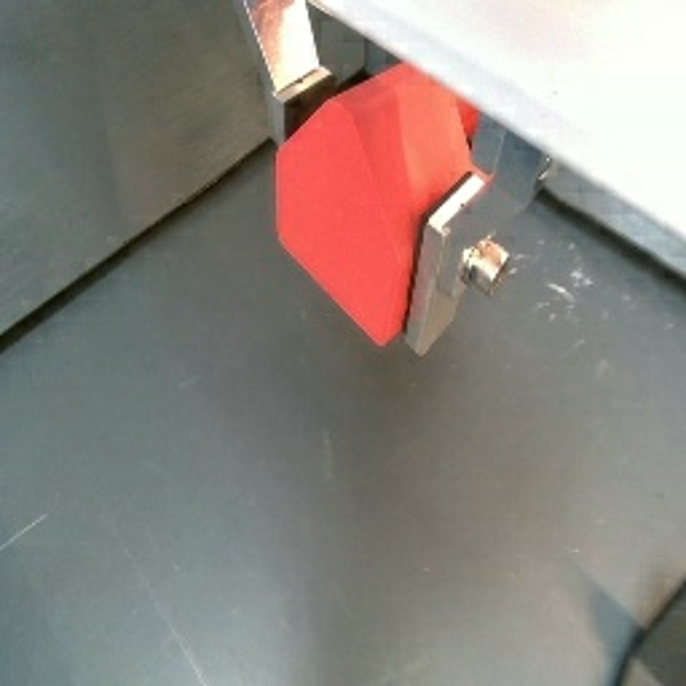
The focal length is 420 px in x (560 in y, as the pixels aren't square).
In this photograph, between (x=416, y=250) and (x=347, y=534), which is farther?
(x=347, y=534)

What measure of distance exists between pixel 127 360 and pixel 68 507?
0.053 meters

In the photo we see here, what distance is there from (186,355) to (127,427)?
35 mm

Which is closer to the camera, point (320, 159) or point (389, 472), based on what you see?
point (320, 159)

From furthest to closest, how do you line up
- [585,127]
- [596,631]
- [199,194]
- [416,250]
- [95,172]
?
[199,194] → [95,172] → [596,631] → [416,250] → [585,127]

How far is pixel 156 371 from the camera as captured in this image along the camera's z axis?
191 millimetres

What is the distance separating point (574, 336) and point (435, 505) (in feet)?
0.334

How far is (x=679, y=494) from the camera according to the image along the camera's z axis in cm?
17.0

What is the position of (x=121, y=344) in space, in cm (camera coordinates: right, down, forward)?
(-10.1, 0.0, 19.7)

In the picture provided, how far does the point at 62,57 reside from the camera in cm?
19.7

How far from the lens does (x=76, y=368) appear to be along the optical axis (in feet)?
0.626

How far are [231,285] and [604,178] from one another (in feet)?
0.587

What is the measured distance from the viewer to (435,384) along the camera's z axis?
19.1 centimetres

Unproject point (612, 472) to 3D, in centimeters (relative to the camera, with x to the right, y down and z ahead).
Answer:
(11.6, 4.0, 17.4)

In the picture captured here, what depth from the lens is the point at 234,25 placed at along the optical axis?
0.795ft

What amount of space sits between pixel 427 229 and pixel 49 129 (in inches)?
7.37

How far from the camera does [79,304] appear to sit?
207 mm

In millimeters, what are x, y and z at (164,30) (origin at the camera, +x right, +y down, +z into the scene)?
(-90, -126, 221)

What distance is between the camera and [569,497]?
16.9 cm

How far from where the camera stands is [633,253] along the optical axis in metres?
0.228

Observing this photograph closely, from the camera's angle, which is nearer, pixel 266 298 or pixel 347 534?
pixel 347 534

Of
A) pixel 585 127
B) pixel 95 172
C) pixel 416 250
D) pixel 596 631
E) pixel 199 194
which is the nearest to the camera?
pixel 585 127

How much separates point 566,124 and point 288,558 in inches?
5.36
